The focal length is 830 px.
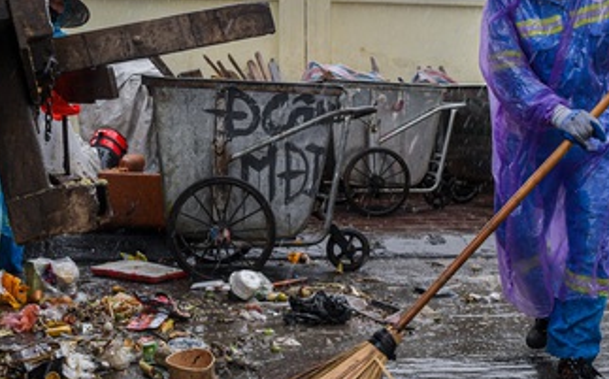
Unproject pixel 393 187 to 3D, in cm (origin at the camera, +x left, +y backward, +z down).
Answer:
(-91, -870, -3)

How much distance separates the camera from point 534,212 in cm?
387

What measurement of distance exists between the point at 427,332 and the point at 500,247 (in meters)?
0.76

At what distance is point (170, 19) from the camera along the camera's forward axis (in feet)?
9.15

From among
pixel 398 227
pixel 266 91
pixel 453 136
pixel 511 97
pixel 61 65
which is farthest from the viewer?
pixel 453 136

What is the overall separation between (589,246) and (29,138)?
238 cm

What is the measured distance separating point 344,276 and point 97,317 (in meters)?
2.05

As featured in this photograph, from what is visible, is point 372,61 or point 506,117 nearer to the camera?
point 506,117

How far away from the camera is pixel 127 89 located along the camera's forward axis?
401 inches

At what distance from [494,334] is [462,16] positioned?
9.39 metres

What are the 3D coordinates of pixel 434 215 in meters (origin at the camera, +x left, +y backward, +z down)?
(-1.36, -8.93, 0.27)

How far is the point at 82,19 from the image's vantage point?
5106mm

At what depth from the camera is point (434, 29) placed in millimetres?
13036

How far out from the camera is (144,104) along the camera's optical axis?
10.2 m

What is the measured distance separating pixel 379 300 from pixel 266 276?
933mm

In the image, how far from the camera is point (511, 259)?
3.98 meters

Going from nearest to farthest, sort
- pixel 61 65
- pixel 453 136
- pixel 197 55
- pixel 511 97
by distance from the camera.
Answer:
pixel 61 65 < pixel 511 97 < pixel 453 136 < pixel 197 55

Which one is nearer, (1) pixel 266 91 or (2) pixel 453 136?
(1) pixel 266 91

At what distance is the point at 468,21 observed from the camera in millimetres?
13168

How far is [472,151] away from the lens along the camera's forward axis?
9672 millimetres

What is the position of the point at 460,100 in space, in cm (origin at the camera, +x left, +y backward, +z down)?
(-176, -949, -101)

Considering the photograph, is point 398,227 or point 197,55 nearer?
point 398,227

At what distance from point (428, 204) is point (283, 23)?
4213mm
